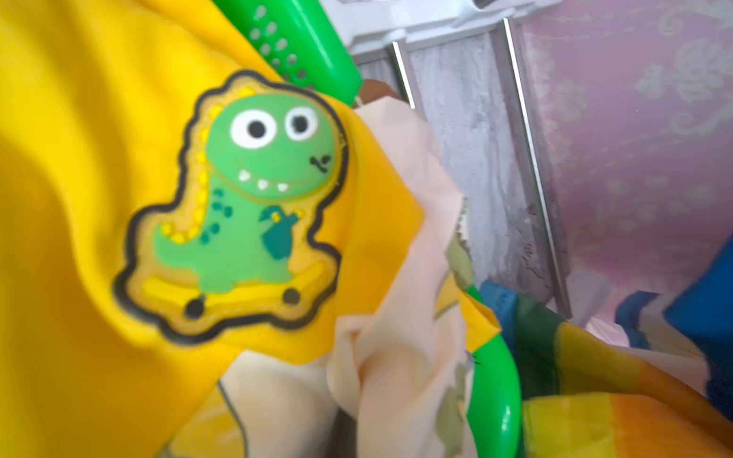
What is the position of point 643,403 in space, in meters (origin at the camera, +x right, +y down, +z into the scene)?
(0.162, 0.095, 0.193)

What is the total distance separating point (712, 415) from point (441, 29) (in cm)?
30.3

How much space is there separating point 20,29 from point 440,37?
0.959 ft

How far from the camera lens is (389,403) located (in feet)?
0.21

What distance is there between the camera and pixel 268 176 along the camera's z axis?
0.08 metres

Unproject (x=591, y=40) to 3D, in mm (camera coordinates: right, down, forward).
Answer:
(267, -209, 371)

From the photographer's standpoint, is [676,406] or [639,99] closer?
[676,406]

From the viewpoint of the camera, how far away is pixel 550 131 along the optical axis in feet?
1.48

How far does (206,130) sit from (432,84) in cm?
27.2

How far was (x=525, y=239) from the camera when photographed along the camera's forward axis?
414 millimetres

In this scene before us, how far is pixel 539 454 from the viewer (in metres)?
0.22

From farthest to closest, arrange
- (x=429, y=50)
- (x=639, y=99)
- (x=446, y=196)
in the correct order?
(x=639, y=99), (x=429, y=50), (x=446, y=196)

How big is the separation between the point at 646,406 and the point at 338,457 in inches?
8.45

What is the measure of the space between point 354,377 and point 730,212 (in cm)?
49.6

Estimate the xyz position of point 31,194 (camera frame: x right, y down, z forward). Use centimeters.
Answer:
(-7.0, -0.7, 6.5)

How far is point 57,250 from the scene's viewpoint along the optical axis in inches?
2.60

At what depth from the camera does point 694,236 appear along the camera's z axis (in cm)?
38.6

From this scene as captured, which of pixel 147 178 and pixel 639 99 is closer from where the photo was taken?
pixel 147 178

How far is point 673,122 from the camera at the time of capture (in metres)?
0.35

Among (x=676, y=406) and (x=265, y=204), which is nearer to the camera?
(x=265, y=204)

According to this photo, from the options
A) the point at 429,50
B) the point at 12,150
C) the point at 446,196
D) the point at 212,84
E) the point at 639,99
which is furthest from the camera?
the point at 639,99

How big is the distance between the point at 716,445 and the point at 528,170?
0.983 ft

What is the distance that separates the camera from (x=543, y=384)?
293mm
